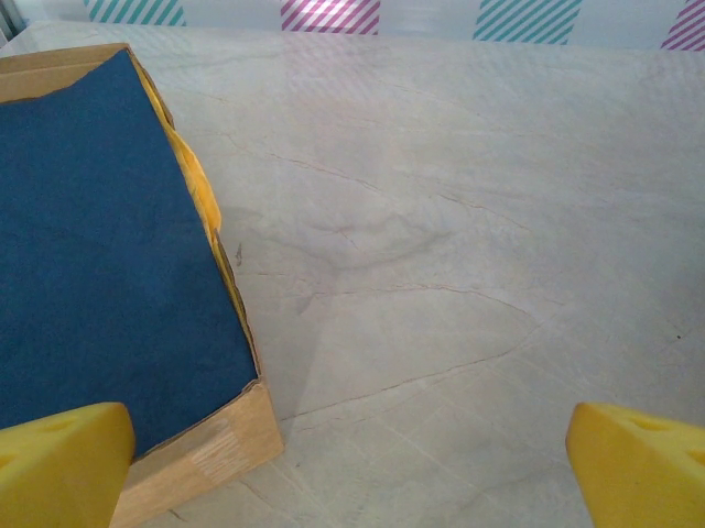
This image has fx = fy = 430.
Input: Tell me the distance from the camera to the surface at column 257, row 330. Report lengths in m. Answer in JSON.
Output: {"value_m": 0.180}
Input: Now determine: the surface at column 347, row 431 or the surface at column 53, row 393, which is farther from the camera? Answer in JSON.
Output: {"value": "surface at column 347, row 431"}
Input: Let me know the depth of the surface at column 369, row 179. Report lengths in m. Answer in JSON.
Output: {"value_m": 0.246}
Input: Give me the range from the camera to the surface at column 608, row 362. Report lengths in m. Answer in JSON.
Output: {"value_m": 0.176}
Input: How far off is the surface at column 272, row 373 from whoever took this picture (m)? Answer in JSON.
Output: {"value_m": 0.168}
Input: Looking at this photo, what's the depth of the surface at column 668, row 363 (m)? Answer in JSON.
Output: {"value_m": 0.177}
